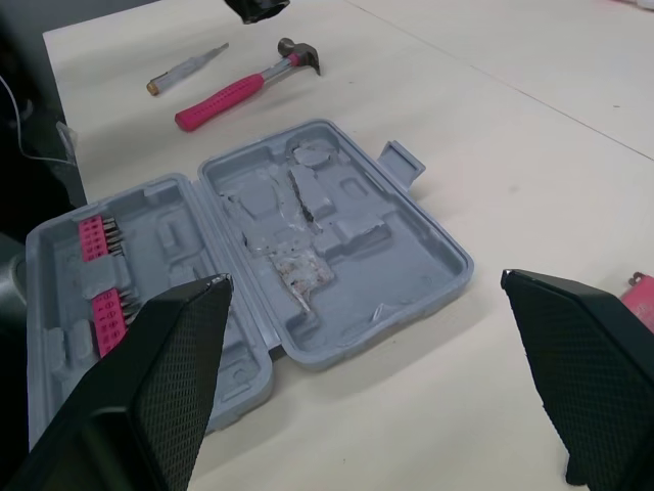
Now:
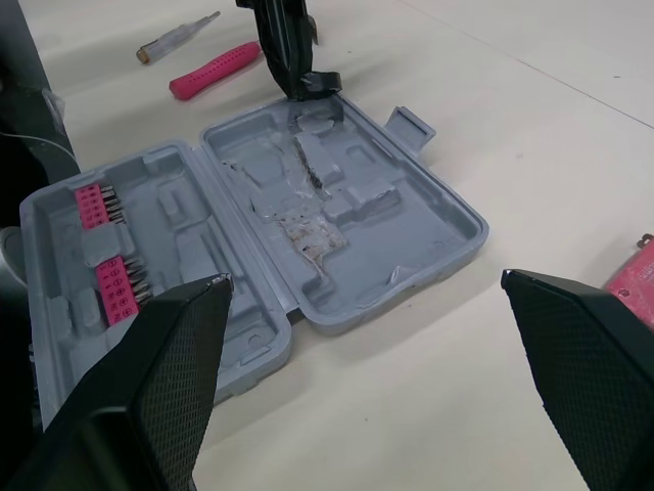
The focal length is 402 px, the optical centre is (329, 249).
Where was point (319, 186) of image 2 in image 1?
[310, 220]
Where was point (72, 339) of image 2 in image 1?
[64, 370]
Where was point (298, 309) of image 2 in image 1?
[280, 346]
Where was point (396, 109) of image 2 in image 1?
[388, 144]
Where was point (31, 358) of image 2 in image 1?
[26, 389]
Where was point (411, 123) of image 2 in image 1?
[402, 157]
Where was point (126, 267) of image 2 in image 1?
[120, 299]
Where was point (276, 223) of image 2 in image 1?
[265, 257]
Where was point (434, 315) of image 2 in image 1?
[418, 353]
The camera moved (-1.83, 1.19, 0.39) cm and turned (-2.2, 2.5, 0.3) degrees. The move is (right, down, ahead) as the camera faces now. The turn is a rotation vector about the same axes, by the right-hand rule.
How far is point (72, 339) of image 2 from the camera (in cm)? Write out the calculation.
In image 1: (64, 370)
Lens distortion: small
Without the rotation = (64, 370) rotated by (2.2, -2.5, -0.3) degrees = (42, 358)
Parallax in x = 42 - 72 = -30 px
Pixels from centre = 42 - 329 = -287 px
Depth = (focal length * move right - pixels from centre * move ahead) / parallax = (402 * (-1.83) - (-287) * 0.39) / (-30) = (-735.66 - (-111.93)) / (-30) = -623.73 / (-30) = 20.8 cm
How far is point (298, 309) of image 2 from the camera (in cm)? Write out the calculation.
In image 1: (280, 346)
Lens distortion: small
Without the rotation = (280, 346) rotated by (2.2, -2.5, -0.3) degrees = (263, 331)
Parallax in x = 263 - 298 = -35 px
Pixels from centre = 263 - 329 = -66 px
Depth = (focal length * move right - pixels from centre * move ahead) / parallax = (402 * (-1.83) - (-66) * 0.39) / (-35) = (-735.66 - (-25.74)) / (-35) = -709.92 / (-35) = 20.3 cm
